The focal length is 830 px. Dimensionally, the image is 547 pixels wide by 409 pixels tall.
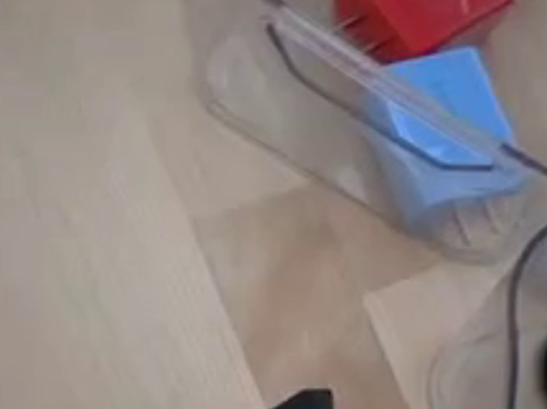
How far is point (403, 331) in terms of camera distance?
1.006 feet

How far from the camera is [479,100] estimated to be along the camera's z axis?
12.15 inches

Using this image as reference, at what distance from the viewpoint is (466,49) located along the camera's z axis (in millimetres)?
317

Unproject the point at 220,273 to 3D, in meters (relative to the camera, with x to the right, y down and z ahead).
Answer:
(-0.018, 0.025, 0.307)

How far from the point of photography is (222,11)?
0.344m

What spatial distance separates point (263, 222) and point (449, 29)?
4.02 inches

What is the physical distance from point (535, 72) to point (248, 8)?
12.4 centimetres

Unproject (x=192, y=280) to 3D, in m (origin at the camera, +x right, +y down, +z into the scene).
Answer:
(-0.027, 0.027, 0.305)

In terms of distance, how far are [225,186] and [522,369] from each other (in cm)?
13.2

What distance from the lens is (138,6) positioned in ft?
1.116

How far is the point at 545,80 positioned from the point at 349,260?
0.405 ft

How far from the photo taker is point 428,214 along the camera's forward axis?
31.3 cm

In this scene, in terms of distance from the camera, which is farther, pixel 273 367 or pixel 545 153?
pixel 545 153

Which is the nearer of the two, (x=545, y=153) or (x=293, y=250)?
(x=293, y=250)

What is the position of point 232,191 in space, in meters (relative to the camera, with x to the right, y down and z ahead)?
(-0.013, -0.004, 0.318)

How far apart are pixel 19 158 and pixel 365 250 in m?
0.125

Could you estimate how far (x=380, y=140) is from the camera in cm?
32.1

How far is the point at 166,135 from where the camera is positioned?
323mm

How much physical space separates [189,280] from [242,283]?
18 millimetres

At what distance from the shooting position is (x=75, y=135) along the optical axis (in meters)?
0.319
